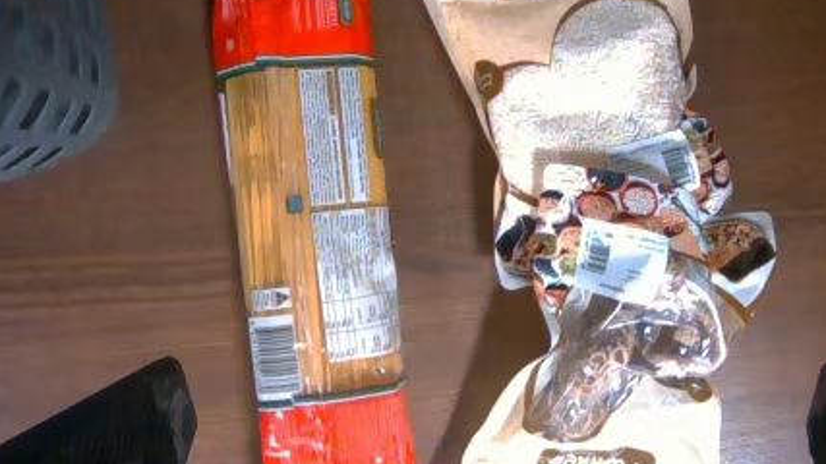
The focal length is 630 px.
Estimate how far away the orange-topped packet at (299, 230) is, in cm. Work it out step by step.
True size ≈ 8.0 cm
Opposite edges: (239, 235), (387, 223)
Size in pixels = √((387 − 239)² + (235 − 223)²) = 148 px
Depth = focal length × true size / size in pixels = 630 × 8.0 / 148 = 34.1 cm
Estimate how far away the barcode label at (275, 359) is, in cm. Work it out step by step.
True size ≈ 4.3 cm
Opposite edges: (271, 317), (280, 398)
Size in pixels = √((280 − 271)² + (398 − 317)²) = 81 px
Depth = focal length × true size / size in pixels = 630 × 4.3 / 81 = 33.4 cm
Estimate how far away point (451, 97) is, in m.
0.383
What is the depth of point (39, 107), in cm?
26.4
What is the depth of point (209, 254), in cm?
36.1
